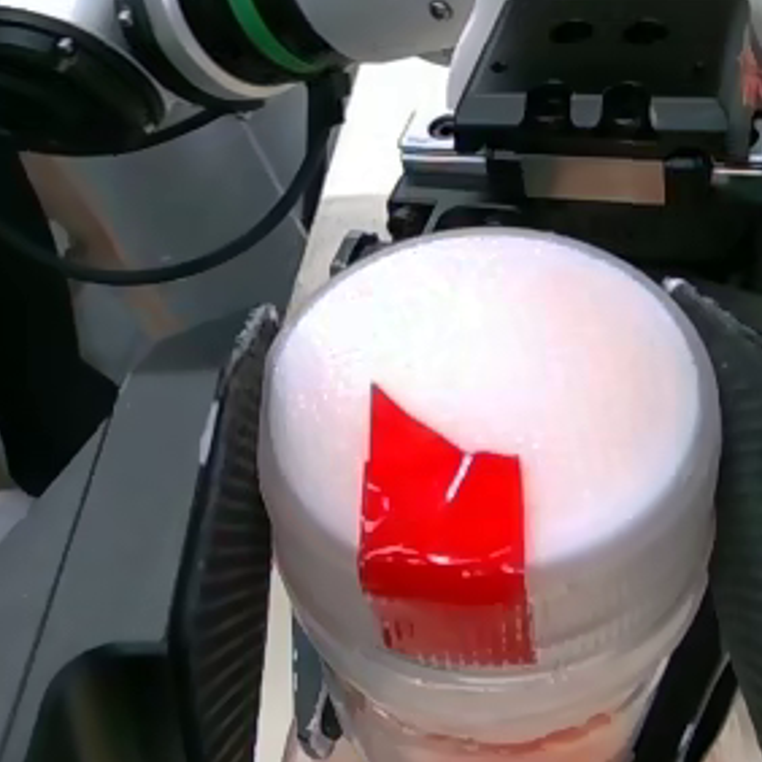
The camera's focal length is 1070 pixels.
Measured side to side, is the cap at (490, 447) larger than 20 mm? yep
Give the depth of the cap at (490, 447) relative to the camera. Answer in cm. 7.7 cm
